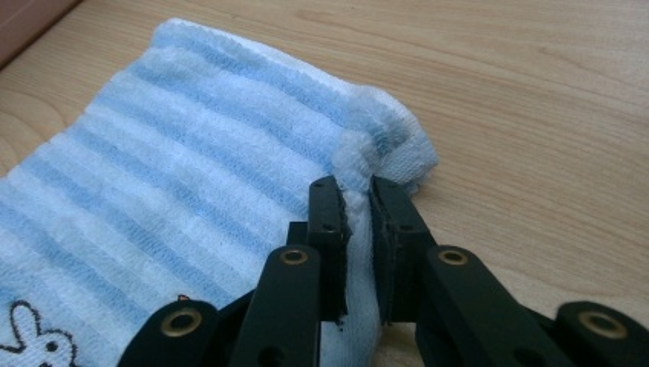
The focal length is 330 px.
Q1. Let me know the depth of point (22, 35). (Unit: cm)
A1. 19.1 centimeters

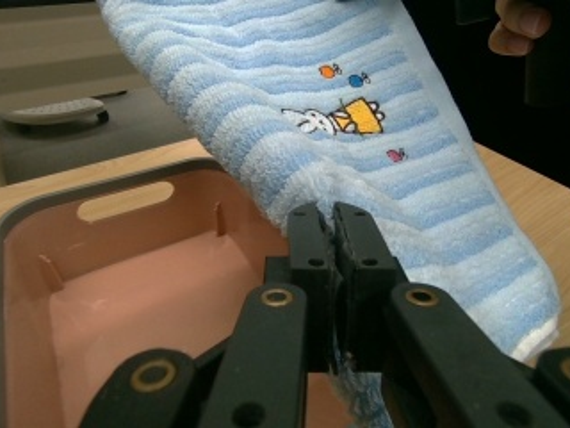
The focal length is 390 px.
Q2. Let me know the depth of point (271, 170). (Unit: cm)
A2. 13.2 centimeters

